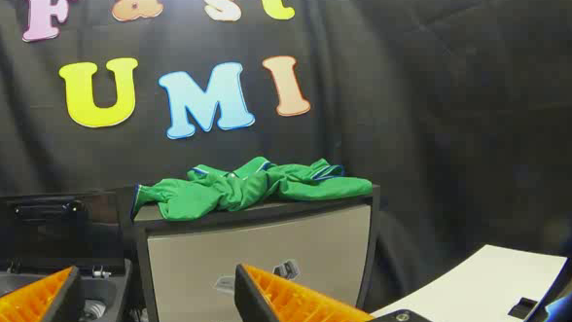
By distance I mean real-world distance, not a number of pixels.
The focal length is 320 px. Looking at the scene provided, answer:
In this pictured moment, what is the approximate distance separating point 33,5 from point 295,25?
1.23 metres

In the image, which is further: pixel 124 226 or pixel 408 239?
pixel 408 239

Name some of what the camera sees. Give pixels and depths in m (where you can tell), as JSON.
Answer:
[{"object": "white tabletop", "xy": [490, 296]}, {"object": "pale cabinet", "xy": [259, 241], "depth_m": 0.482}, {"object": "clothes", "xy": [252, 186], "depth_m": 0.470}]

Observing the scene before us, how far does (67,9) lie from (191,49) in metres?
0.60

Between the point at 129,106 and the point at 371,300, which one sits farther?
the point at 371,300

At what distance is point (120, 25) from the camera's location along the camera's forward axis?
1105mm

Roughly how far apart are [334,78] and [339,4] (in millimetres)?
418

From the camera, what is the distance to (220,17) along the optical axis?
1.29m

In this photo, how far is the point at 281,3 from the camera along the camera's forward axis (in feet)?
4.68

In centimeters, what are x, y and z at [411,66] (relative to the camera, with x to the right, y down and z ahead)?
(52.5, -38.9, 114.4)

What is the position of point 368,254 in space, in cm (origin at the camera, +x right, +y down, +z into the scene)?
(17.3, 20.1, 58.4)

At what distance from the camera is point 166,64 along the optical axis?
1189 mm

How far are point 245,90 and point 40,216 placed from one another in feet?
3.18

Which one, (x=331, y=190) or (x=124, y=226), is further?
(x=124, y=226)

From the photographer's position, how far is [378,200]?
0.57 metres

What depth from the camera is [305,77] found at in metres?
1.41

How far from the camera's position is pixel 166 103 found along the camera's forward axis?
1.19m

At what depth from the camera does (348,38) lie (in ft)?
4.47
